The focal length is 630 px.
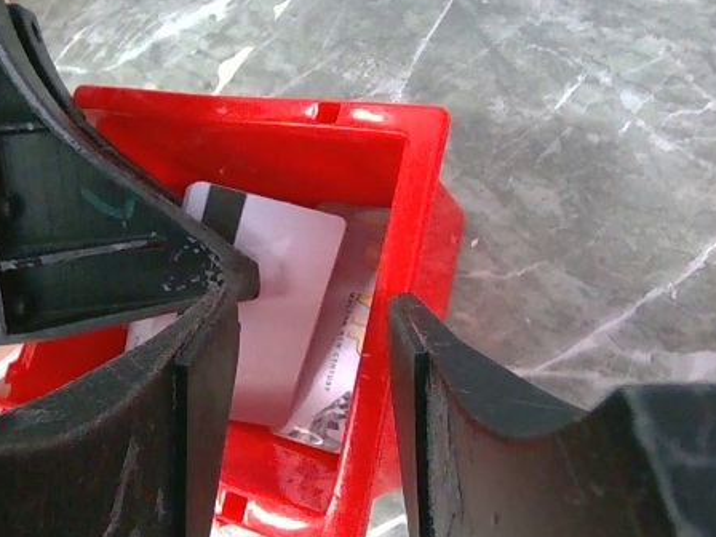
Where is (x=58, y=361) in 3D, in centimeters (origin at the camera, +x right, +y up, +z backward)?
(-11.6, -3.6, -24.2)

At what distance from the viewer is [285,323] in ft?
0.739

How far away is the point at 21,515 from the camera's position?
0.177 ft

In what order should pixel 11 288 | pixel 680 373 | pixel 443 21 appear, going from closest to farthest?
pixel 11 288 → pixel 680 373 → pixel 443 21

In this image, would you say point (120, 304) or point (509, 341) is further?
point (509, 341)

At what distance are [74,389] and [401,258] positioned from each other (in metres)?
0.092

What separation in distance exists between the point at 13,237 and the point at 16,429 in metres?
0.128

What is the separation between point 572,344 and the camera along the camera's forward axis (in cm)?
22.0

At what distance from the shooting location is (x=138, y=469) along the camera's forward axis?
0.084 metres

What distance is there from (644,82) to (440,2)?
91 mm

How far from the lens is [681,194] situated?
217 millimetres

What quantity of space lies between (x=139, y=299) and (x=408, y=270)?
92 millimetres

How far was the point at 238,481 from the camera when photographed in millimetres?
173

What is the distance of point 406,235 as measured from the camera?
0.164 meters

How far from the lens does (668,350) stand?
0.687ft

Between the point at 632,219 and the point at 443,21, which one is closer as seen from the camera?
the point at 632,219

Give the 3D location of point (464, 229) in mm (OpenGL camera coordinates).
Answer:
(40, 15, -242)

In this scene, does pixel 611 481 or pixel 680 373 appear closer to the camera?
pixel 611 481

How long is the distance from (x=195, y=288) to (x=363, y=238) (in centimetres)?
7.2

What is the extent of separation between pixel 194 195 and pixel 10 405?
3.62 inches

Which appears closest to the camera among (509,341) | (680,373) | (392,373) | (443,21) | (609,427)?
(609,427)

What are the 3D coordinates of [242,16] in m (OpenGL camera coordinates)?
(-0.058, 0.125, -0.302)

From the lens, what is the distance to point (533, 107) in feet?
0.790
